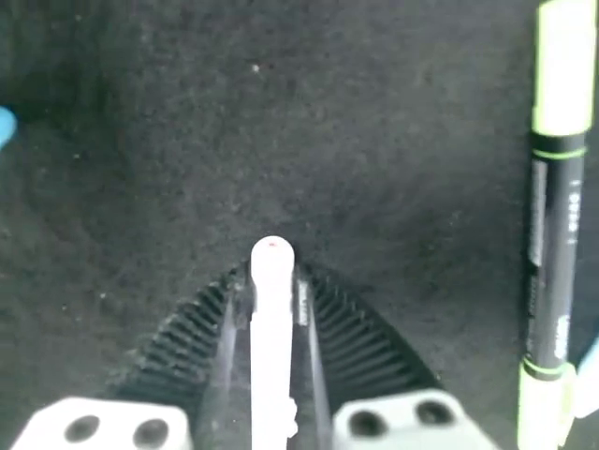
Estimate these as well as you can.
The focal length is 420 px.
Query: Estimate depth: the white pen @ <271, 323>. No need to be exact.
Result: 13 centimetres
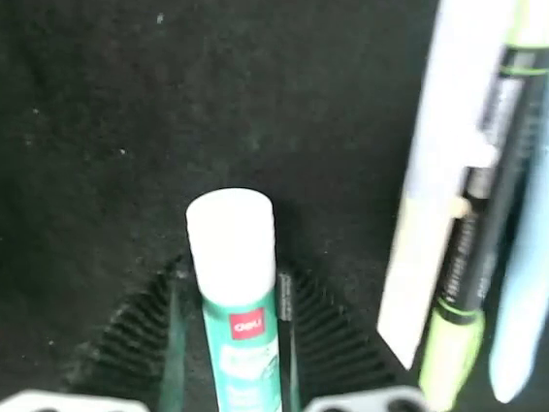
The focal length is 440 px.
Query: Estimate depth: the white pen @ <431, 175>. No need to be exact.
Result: 11 centimetres
